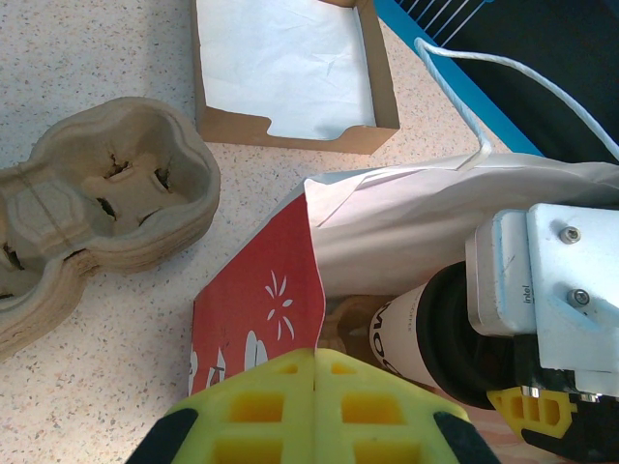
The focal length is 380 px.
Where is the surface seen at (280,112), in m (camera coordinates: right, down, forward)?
(-0.031, -0.126, 0.399)

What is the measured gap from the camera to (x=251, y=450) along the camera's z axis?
0.192ft

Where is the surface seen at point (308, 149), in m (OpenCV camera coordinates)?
(-0.002, -0.091, 0.416)

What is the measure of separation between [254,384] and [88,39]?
414 mm

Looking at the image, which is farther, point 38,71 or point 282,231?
point 38,71

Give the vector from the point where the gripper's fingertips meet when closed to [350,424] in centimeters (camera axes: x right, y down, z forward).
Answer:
(0.5, -0.3, -3.3)

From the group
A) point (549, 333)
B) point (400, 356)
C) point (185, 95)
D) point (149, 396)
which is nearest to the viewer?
point (549, 333)

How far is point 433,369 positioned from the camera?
0.21 m

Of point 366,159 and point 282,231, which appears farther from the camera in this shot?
point 366,159

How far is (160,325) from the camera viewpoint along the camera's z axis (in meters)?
0.31

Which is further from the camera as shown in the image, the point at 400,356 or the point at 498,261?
the point at 400,356

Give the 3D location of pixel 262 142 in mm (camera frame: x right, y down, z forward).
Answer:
(-48, -92, 389)

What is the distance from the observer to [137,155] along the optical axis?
0.937ft

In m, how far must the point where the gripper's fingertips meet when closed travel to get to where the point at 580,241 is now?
0.09

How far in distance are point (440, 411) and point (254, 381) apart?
1.35 inches

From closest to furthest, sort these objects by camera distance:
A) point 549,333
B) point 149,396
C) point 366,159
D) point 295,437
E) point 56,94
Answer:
point 295,437 → point 549,333 → point 149,396 → point 56,94 → point 366,159

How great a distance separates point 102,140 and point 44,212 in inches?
2.55

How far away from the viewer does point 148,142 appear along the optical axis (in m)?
0.28

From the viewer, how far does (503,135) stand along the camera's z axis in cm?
57.5

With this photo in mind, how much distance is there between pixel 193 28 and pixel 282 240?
0.35 metres

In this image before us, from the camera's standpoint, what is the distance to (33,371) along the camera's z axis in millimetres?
269

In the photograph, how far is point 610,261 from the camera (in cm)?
11.1

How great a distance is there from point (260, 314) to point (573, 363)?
0.10 m

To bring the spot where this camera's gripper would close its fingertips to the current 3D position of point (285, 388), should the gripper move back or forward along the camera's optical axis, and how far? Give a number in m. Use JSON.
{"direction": "back", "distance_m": 0.022}

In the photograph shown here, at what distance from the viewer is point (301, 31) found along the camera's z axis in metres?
0.44

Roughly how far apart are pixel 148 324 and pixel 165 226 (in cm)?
11.0

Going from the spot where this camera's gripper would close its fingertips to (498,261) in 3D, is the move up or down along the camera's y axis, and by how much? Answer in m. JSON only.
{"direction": "up", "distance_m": 0.025}
